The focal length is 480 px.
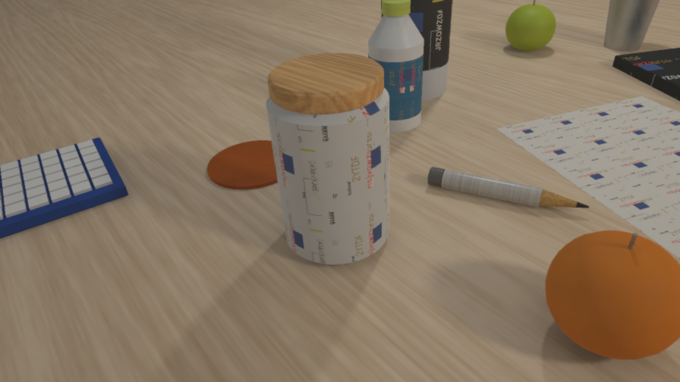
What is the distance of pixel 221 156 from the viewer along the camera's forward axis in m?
0.530

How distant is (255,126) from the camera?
597 millimetres

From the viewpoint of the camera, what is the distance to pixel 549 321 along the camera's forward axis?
1.063ft

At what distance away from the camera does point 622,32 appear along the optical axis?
0.727 m

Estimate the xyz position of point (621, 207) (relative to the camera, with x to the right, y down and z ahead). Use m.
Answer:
(0.245, 0.014, 0.422)

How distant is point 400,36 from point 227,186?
237 mm

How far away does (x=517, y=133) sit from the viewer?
54.4cm

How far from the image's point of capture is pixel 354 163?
32.7 centimetres

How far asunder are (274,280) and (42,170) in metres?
0.305

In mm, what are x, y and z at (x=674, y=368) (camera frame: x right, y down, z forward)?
(200, 106, 290)

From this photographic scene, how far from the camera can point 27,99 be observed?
714 millimetres

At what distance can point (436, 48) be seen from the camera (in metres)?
0.599

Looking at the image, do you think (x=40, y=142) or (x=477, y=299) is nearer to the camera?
(x=477, y=299)

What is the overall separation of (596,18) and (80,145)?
881 mm

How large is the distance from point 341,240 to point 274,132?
9.4 centimetres

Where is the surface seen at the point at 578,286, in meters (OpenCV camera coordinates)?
(0.135, 0.054, 0.275)

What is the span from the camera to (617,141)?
0.516 meters

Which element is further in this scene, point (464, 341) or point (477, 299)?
point (477, 299)

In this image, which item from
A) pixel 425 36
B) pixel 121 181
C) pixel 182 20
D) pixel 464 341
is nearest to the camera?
pixel 464 341

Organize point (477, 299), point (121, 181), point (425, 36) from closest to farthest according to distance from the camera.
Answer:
point (477, 299) → point (121, 181) → point (425, 36)

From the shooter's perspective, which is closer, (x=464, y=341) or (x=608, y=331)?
(x=608, y=331)

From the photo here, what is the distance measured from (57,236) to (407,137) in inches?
14.31

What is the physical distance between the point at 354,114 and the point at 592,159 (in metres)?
0.304
